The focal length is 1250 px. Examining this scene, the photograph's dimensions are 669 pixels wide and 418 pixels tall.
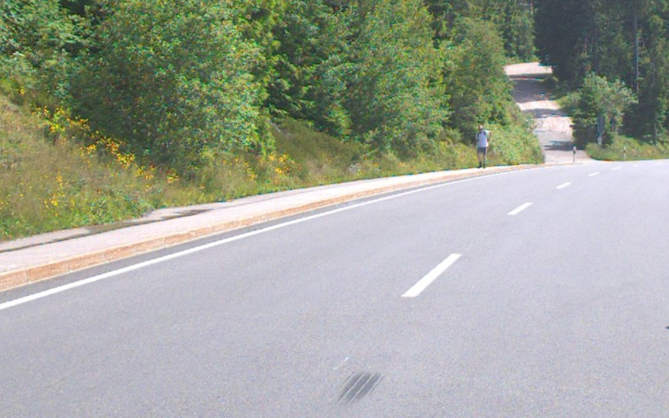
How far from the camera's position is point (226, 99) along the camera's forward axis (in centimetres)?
2839

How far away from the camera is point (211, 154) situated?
101 feet

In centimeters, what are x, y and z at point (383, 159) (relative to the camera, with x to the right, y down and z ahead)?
(180, -177, 4628)

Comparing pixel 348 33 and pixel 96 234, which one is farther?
pixel 348 33

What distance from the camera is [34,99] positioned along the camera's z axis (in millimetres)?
25660

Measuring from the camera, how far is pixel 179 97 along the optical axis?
90.5 ft

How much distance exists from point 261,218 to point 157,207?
259cm

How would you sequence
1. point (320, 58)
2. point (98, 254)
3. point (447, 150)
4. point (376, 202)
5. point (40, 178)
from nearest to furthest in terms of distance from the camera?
point (98, 254) < point (40, 178) < point (376, 202) < point (320, 58) < point (447, 150)

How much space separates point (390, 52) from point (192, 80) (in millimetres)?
20548

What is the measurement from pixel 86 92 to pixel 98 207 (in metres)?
9.75

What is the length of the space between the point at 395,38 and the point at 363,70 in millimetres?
2287

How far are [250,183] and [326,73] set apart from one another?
15136mm

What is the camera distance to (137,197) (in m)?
22.2

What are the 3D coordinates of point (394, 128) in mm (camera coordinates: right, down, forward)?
(2299, -2933, 47359)

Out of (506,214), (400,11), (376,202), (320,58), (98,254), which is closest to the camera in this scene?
(98,254)

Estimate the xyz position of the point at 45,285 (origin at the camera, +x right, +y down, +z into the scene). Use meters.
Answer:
(-2.83, 0.71, 12.50)

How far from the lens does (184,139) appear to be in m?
26.2

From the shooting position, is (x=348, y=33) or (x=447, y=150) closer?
(x=348, y=33)

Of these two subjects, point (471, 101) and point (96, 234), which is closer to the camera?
point (96, 234)

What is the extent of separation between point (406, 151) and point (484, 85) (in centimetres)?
1535

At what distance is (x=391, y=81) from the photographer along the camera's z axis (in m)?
45.2

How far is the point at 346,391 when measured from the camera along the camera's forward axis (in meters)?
7.37

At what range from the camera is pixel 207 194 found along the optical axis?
86.9ft
